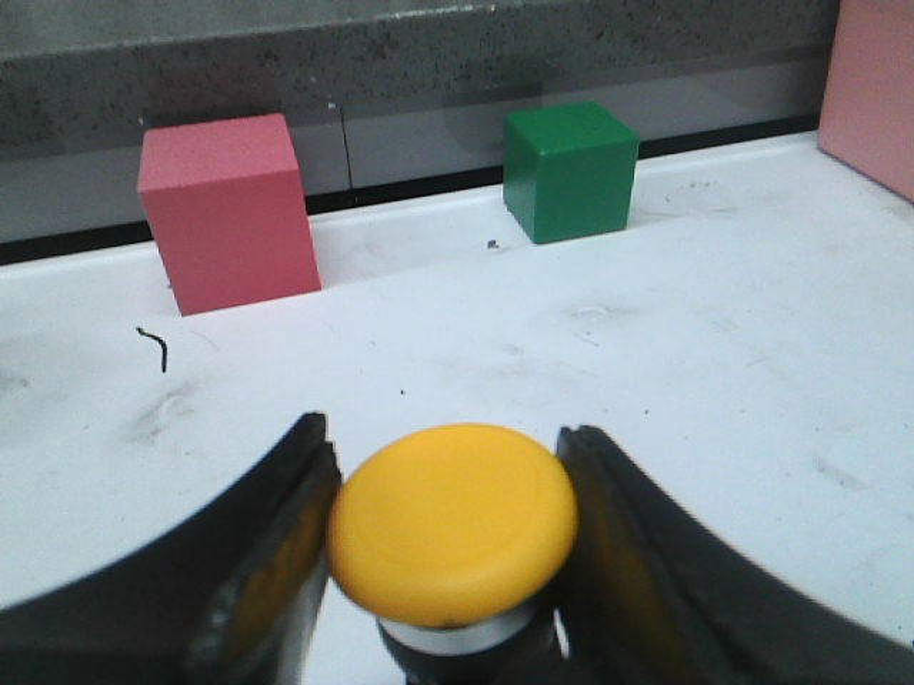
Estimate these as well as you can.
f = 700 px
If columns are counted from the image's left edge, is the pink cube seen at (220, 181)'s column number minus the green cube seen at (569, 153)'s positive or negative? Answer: Negative.
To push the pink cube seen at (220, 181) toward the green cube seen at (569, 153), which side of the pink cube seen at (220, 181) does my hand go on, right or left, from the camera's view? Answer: Left.
